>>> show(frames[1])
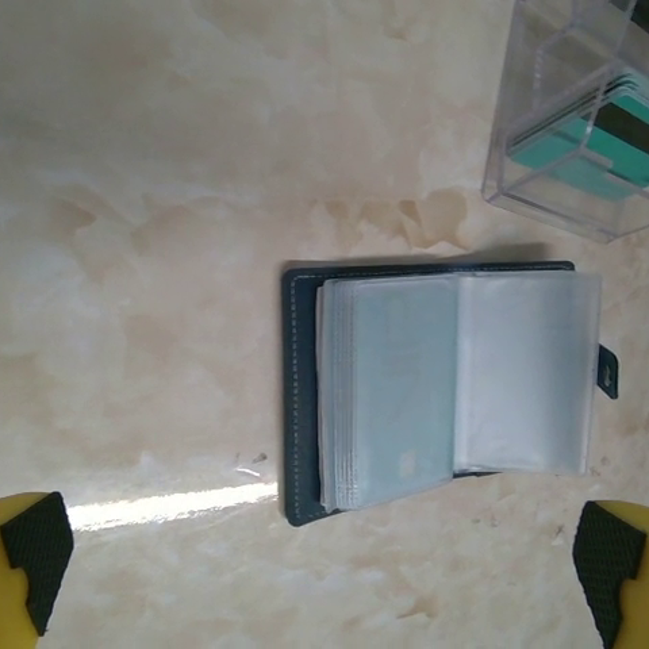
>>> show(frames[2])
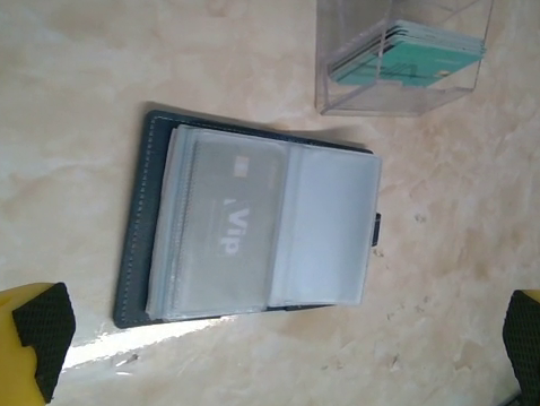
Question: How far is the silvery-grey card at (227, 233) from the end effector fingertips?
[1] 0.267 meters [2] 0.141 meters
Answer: [2]

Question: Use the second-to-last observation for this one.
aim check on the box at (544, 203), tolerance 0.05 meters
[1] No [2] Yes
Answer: [1]

